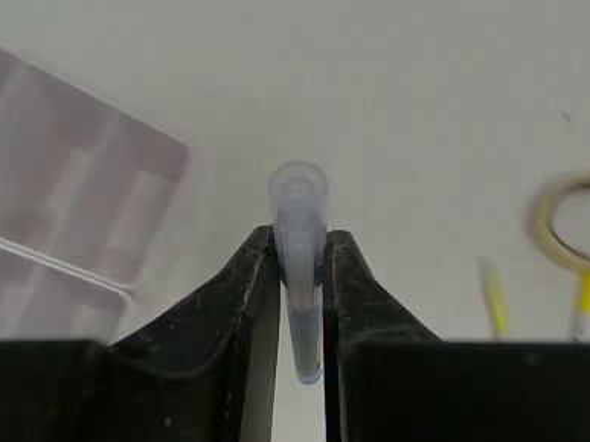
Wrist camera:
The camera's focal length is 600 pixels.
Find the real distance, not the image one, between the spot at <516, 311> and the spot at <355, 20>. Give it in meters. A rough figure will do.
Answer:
~0.26 metres
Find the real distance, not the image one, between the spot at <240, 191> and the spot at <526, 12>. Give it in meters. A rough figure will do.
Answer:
~0.29 metres
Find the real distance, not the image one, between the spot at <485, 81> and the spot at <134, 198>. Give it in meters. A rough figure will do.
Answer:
~0.29 metres
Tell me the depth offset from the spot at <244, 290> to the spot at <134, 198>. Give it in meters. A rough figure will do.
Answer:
0.32 metres behind.
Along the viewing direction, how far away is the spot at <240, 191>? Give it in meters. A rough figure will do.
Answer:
It's 0.44 metres away.
